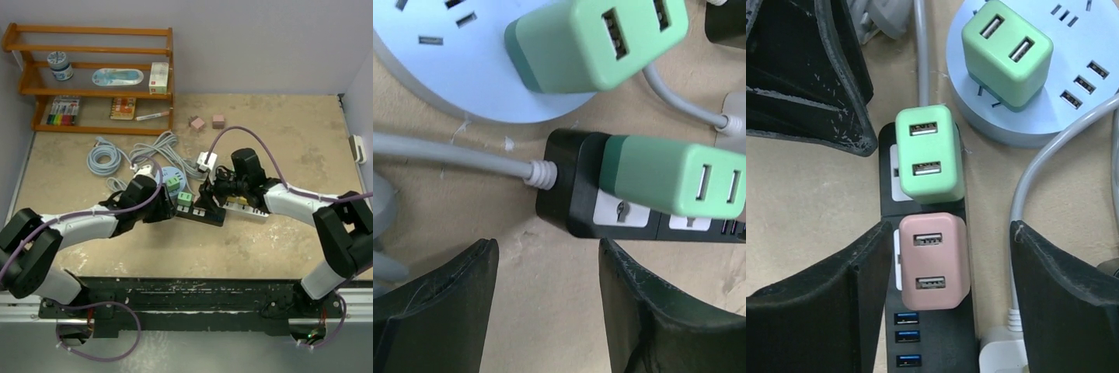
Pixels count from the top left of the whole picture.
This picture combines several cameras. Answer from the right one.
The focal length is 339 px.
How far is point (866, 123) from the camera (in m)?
0.171
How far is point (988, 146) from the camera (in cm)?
22.3
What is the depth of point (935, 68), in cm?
23.6
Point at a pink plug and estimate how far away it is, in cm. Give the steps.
Location: (933, 260)
Edges: (930, 214), (937, 309)
Span in the image = √((937 − 930)² + (309 − 214)²) = 95 px
True span ≈ 3.9 cm
Distance = focal length × true span / span in the image = 339 × 3.9 / 95 = 13.9 cm
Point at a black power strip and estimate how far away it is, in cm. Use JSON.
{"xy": [945, 342], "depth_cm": 17.7}
